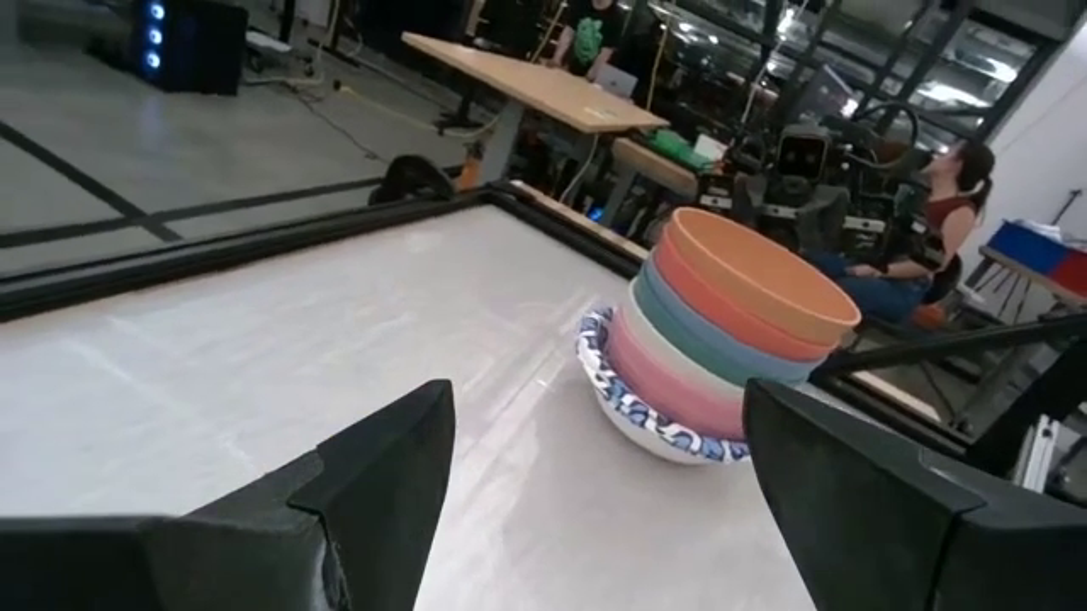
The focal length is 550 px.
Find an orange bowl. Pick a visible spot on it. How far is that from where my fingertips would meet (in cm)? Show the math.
Where the fingertips would meet: at (599, 407), depth ≈ 11.0 cm
Orange bowl: at (783, 272), depth ≈ 45.4 cm
Forward = object depth - fingertip depth = 45.4 - 11.0 = 34.4 cm
Right of the fingertips ≈ 18.5 cm
Down from the fingertips ≈ -5.1 cm
Distance = √(forward² + right² + down²) = √(34.4² + 18.5² + (-5.1)²) = 39.4 cm
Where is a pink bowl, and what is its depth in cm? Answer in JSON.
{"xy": [707, 413], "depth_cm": 40.0}
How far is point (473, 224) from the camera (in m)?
0.734
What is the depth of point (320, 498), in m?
0.061
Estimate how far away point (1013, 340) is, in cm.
65.8
